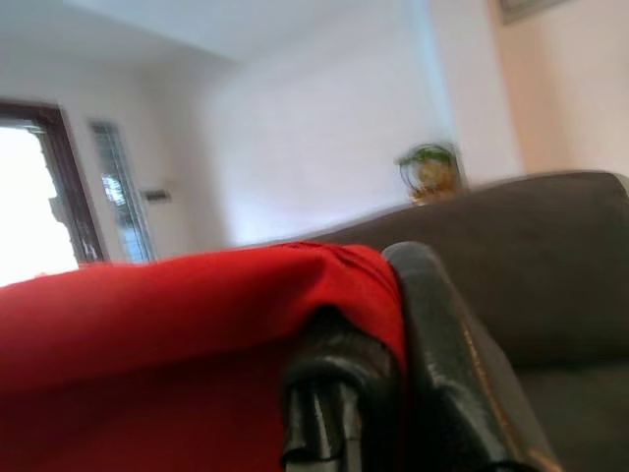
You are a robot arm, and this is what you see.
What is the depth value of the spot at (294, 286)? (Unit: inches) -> 2.4
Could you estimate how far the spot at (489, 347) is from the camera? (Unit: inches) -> 2.4
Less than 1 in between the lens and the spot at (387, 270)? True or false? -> false
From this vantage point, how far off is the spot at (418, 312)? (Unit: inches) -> 2.4
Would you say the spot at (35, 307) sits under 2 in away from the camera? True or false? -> false
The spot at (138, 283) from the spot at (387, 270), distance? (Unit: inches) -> 1.7
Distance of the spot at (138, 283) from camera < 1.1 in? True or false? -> false
